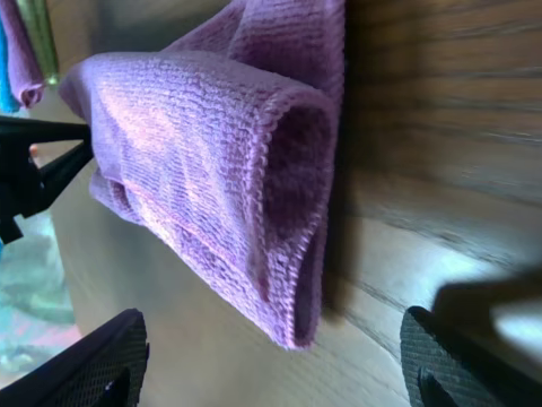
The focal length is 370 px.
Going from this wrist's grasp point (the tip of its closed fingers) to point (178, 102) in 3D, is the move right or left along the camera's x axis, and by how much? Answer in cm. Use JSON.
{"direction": "left", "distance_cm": 2.9}

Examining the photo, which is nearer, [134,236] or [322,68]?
[322,68]

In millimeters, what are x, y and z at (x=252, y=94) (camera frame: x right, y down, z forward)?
(-5, -27, 91)

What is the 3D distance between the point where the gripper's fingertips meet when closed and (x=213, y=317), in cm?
12.5

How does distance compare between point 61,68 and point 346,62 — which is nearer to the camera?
point 346,62

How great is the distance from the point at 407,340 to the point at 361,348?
0.108ft

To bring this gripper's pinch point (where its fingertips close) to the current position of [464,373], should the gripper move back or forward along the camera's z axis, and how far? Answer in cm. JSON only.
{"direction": "back", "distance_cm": 3.0}

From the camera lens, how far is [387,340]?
0.111m

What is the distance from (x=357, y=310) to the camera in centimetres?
11.8

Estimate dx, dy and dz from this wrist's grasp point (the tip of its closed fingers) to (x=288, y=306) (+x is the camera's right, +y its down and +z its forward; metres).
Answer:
(0.006, -0.005, 0.011)

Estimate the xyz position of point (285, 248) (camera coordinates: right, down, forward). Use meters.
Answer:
(0.004, 0.012, 0.102)

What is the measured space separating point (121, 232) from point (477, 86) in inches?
12.90

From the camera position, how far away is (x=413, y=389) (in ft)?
0.283

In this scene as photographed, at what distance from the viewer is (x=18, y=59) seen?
0.398 meters

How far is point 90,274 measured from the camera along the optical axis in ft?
1.861

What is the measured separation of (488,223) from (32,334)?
1513 millimetres

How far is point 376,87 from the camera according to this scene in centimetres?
9.5

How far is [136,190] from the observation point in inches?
7.41

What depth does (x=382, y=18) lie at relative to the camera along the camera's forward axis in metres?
0.089

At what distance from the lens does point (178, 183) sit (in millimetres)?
140

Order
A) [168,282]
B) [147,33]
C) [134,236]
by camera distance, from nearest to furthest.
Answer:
[147,33] < [168,282] < [134,236]

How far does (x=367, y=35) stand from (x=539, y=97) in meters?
0.043

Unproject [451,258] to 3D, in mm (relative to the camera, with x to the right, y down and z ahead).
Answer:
(44, 13, 89)

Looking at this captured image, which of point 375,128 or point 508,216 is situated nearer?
point 508,216

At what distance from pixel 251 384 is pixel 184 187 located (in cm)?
11.9

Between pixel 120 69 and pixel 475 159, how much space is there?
0.151m

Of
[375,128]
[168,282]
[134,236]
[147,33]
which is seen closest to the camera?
[375,128]
